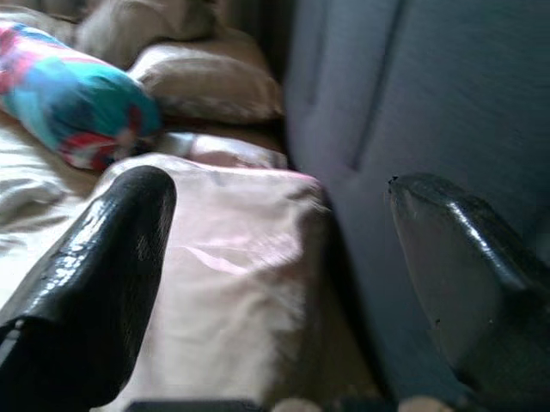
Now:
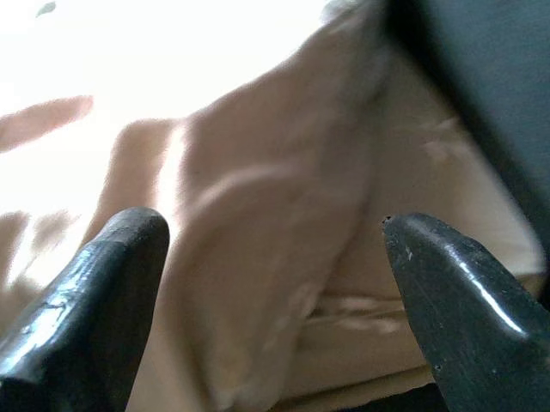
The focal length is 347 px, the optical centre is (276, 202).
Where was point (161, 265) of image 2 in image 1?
on the gripper
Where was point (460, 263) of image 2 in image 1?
on the gripper
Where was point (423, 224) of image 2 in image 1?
on the gripper
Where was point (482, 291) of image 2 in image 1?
on the gripper
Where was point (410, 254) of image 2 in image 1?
on the gripper
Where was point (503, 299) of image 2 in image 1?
on the gripper
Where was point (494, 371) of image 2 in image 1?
on the gripper
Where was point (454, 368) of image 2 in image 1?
on the gripper
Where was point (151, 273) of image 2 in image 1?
on the gripper
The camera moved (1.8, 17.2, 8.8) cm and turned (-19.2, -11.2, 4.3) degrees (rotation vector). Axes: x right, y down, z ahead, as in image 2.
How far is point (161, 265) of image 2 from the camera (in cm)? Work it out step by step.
Match in image 1: it moves with the camera, so can't triangulate
Estimated depth ≈ 9.2 cm
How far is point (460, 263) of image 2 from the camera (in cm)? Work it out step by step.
Match in image 1: it moves with the camera, so can't triangulate
Estimated depth ≈ 6.9 cm
